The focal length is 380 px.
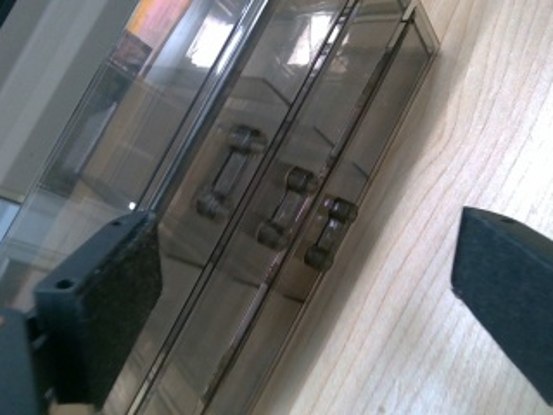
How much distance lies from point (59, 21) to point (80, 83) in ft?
0.62

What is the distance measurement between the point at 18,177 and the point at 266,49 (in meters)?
1.39

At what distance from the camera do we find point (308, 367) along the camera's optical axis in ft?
0.60

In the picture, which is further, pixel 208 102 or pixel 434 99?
pixel 434 99

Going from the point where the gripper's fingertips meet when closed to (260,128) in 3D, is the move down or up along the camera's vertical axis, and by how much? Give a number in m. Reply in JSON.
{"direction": "up", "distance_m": 0.037}

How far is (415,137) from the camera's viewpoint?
0.19 meters

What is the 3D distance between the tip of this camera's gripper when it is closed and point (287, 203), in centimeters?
4.8

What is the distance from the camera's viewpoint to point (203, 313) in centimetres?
15.1

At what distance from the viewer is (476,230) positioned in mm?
90

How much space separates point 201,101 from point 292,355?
131mm

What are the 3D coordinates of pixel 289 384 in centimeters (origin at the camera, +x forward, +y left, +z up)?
(18.5, -0.6, -8.7)

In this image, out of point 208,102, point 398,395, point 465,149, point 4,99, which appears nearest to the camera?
point 208,102

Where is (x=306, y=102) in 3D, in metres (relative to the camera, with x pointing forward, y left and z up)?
(0.151, -0.012, 0.042)

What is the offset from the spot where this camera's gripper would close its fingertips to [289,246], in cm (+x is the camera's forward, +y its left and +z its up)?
(5.5, 0.1, -1.0)

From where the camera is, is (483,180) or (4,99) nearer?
(483,180)

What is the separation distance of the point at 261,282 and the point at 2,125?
1.34 metres

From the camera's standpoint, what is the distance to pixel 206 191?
133mm

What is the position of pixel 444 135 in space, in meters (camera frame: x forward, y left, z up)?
(0.183, -0.082, 0.035)

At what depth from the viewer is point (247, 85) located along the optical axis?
0.13 metres

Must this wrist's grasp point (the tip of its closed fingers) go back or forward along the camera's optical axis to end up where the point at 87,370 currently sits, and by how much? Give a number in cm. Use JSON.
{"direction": "back", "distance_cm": 4.9}

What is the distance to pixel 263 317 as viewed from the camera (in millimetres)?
176

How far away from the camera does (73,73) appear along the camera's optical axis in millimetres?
1220

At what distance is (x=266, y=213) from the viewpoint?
155mm

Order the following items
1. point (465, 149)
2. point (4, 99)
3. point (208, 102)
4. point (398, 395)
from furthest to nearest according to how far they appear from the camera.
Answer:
point (4, 99) > point (465, 149) > point (398, 395) > point (208, 102)

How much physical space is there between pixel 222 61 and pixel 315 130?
0.05 m

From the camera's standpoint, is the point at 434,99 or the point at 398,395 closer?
the point at 398,395

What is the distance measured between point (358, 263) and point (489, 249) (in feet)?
0.34
